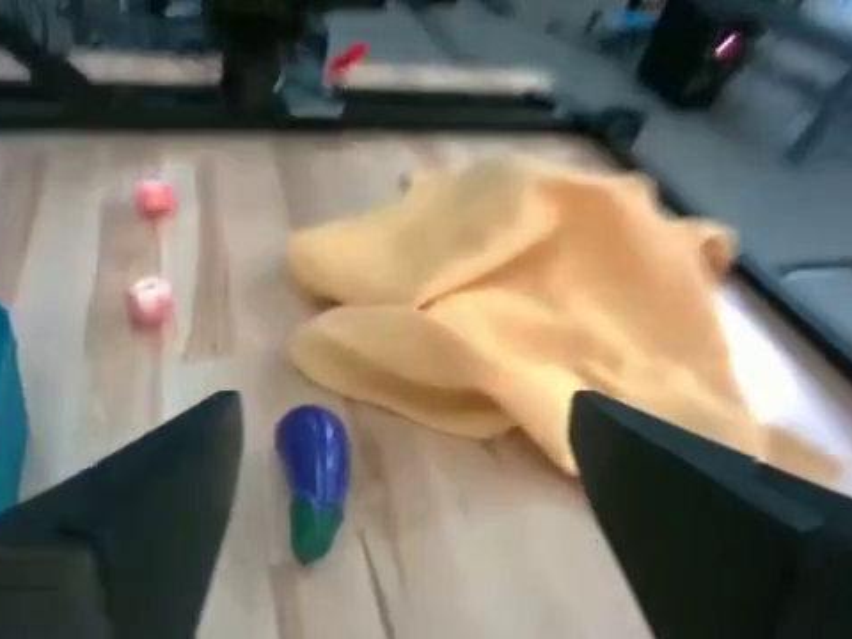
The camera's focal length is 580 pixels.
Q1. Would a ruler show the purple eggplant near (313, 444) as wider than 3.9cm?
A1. No

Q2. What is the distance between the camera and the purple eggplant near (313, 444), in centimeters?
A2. 27.5

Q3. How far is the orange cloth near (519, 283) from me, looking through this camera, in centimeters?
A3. 39.3

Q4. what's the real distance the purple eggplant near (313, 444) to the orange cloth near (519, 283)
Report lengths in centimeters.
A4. 19.3

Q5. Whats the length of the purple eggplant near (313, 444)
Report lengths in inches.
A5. 2.8

